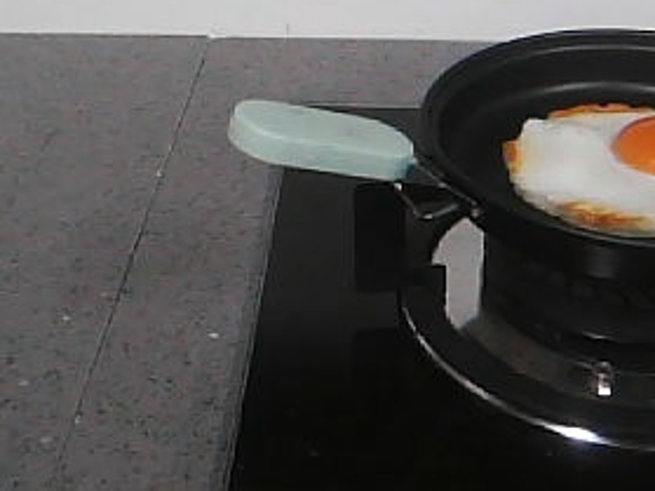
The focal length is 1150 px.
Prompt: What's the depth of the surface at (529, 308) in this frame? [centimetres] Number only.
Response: 44.5

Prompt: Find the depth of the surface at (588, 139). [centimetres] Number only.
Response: 44.7

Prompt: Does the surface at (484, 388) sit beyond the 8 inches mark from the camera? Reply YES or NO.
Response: YES

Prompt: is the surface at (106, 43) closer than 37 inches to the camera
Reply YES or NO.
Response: YES

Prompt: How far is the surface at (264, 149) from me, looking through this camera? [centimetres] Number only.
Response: 36.9

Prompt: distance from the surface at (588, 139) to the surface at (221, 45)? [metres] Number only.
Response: 0.324

